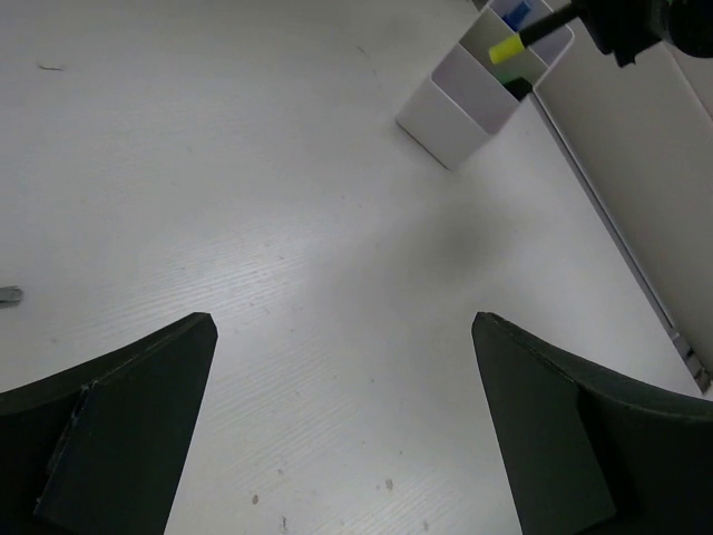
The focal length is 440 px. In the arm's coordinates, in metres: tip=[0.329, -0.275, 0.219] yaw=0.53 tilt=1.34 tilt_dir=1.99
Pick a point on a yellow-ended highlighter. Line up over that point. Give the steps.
Yellow-ended highlighter: at (528, 36)
Where the gripper would land: (232, 402)
Gap right in the picture: about 0.165 m
Gap up in the picture: about 0.260 m
Picture right, in the arm's axes = (cos(yaw), sin(yaw)) = (cos(0.53), sin(0.53)) = (0.863, 0.506)
Picture up, in the arm's axes = (-sin(yaw), cos(yaw)) = (-0.506, 0.863)
Move = gap right * picture right + gap up * picture up = 0.165 * (0.863, 0.506) + 0.260 * (-0.506, 0.863) = (0.011, 0.308) m
New position = tip + move = (0.329, -0.275) + (0.011, 0.308) = (0.340, 0.033) m
Length of the move = sqrt(0.011^2 + 0.308^2) = 0.308 m
Lined up to begin with (within 0.02 m)? 0.308 >= 0.02, so no
